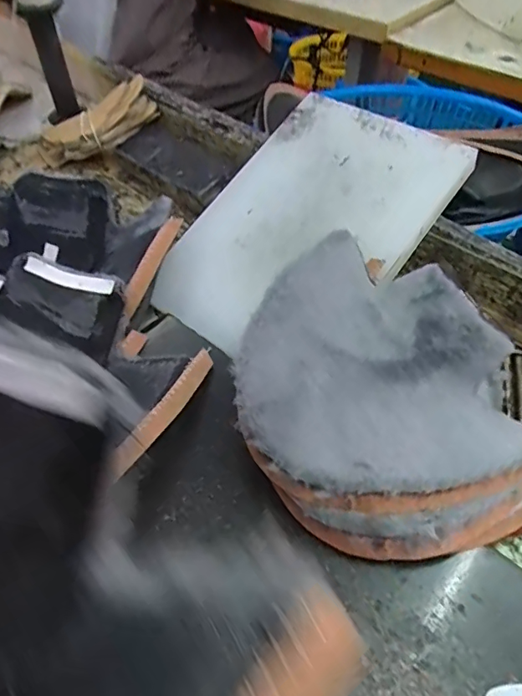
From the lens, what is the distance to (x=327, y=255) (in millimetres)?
400

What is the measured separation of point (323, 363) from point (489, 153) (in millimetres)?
648

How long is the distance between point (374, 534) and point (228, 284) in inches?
10.49

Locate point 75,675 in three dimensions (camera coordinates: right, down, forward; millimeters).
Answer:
(-51, 91, 138)

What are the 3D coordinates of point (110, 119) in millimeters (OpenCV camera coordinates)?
(-192, -292, 638)

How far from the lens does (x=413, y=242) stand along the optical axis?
18.01 inches

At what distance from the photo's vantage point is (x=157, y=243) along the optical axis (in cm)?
46.4

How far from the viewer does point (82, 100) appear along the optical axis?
0.748 meters

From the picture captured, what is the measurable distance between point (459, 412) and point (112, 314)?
27.6 cm

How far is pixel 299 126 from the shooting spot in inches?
20.98

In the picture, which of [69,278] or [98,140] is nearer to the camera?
[69,278]

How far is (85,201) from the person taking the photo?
49.9 cm

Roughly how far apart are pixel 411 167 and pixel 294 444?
0.306m

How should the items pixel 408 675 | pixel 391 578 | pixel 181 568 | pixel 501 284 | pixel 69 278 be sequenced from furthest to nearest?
pixel 501 284 > pixel 69 278 > pixel 391 578 > pixel 408 675 > pixel 181 568

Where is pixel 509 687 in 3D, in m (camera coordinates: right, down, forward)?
(0.138, 0.188, 0.278)

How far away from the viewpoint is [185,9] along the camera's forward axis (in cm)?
111.7

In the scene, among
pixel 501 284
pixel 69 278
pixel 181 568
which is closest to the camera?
pixel 181 568

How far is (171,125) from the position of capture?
0.640 m

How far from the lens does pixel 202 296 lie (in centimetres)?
47.6

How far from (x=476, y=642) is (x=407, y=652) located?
43 mm

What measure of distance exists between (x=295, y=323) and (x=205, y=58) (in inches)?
43.35

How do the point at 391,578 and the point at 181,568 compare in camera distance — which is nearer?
the point at 181,568

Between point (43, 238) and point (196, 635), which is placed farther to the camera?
point (43, 238)
